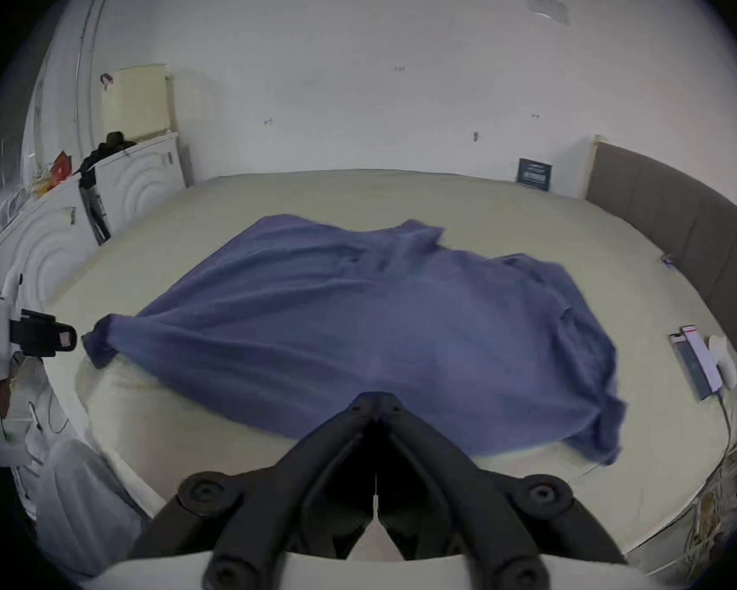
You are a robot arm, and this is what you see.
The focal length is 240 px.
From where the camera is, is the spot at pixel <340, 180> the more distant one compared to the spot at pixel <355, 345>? Yes.
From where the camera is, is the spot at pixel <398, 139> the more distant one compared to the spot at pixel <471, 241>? Yes.
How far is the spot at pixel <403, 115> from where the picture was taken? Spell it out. Eight hundred forty millimetres.
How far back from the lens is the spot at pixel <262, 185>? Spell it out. Eight hundred thirty-six millimetres.
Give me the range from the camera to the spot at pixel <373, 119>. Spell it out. Eight hundred seventy-one millimetres.
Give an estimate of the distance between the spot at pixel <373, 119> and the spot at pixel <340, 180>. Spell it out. Three hundred seventy-six millimetres.
